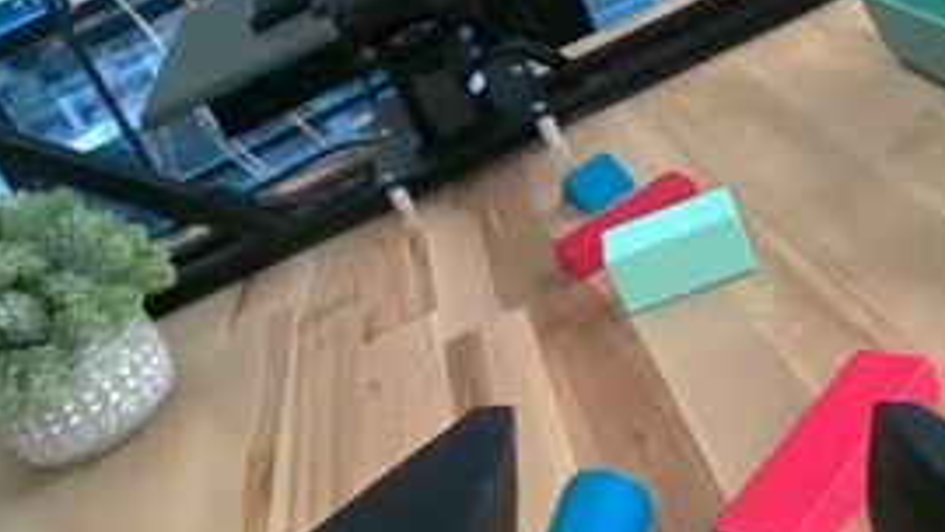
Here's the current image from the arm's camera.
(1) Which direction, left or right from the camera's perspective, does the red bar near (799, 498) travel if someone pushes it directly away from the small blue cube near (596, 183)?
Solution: Right.
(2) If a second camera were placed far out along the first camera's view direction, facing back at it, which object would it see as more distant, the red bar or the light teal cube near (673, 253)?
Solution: The red bar.
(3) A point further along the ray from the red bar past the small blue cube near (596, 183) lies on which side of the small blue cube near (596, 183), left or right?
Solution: Left.
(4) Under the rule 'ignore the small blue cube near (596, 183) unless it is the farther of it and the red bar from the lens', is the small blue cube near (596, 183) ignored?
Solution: No.
